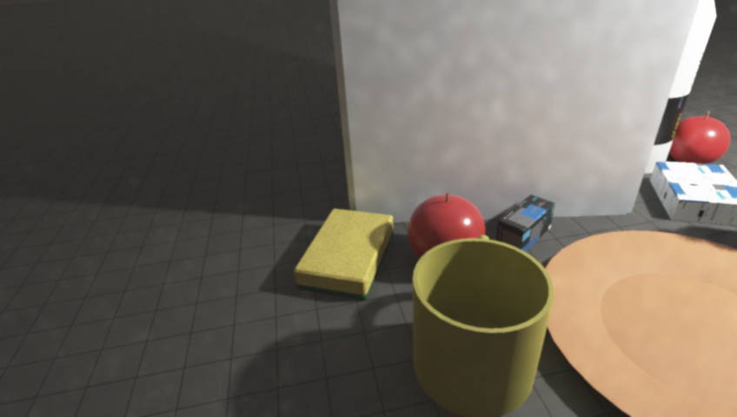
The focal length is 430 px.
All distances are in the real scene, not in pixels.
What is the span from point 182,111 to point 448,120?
2.119 feet

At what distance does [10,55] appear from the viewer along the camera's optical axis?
147.2 centimetres

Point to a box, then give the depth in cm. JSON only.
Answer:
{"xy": [526, 222], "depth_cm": 43.4}

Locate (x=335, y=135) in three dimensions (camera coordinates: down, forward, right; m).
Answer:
(-0.124, 0.734, -0.055)

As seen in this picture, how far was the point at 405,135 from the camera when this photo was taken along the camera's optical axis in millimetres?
448

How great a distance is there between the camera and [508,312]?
1.142ft

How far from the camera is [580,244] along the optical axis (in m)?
0.430

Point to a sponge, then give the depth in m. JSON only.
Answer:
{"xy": [346, 254], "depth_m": 0.422}

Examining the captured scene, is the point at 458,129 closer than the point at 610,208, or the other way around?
the point at 458,129

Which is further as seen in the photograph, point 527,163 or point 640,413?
point 527,163

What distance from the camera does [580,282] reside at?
0.393m

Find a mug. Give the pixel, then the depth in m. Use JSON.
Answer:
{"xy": [483, 300], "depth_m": 0.358}

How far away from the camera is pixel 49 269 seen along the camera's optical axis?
18.59 inches

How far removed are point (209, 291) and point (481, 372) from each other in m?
0.275

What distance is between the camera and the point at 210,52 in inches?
51.99

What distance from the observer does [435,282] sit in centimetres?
34.1

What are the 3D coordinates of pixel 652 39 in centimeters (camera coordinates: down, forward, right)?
(-15.2, 39.1, 25.5)

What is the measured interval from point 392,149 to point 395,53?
98 millimetres

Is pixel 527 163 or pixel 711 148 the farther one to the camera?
pixel 711 148

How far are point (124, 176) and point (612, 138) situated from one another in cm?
64.8
